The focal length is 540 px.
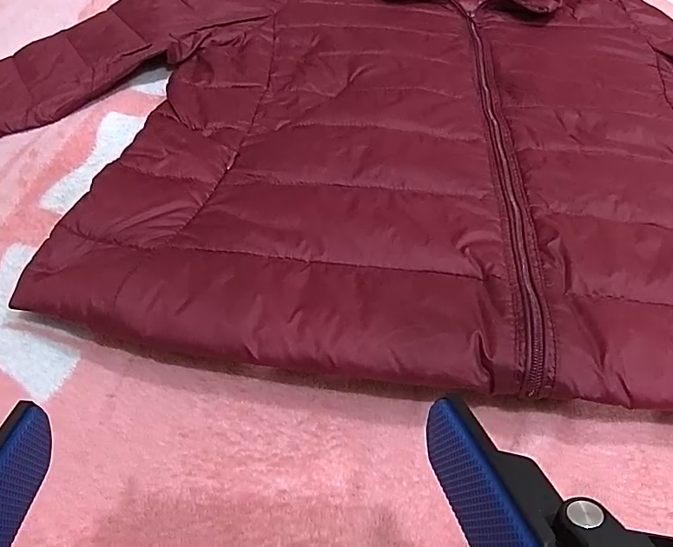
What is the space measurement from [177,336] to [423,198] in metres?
0.146

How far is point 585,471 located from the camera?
0.680 ft

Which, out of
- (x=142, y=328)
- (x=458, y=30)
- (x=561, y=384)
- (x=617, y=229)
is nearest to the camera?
(x=561, y=384)

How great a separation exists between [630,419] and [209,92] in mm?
350

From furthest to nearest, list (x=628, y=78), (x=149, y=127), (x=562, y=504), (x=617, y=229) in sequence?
(x=628, y=78) → (x=149, y=127) → (x=617, y=229) → (x=562, y=504)

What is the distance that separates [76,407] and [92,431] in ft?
0.052

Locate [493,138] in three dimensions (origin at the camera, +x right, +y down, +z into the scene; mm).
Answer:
(105, -87, 336)

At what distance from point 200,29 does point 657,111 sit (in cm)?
40.3

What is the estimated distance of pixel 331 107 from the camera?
0.361m

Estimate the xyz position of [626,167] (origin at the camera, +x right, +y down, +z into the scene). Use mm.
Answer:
(194, -67, 314)

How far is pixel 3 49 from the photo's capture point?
1.541 ft

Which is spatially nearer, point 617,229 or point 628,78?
point 617,229

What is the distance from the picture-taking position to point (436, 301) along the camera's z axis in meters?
0.230

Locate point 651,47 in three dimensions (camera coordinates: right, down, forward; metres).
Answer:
(0.325, -0.217, 0.437)

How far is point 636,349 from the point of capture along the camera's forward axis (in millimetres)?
211

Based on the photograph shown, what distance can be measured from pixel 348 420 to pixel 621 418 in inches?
5.14

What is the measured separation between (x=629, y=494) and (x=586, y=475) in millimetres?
23

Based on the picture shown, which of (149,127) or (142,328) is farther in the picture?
(149,127)

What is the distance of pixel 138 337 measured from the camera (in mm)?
231

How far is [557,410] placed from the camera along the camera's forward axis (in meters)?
0.226

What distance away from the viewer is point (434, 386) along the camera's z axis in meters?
0.213

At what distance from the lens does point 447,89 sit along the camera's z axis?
14.95 inches

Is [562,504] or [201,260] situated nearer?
[562,504]
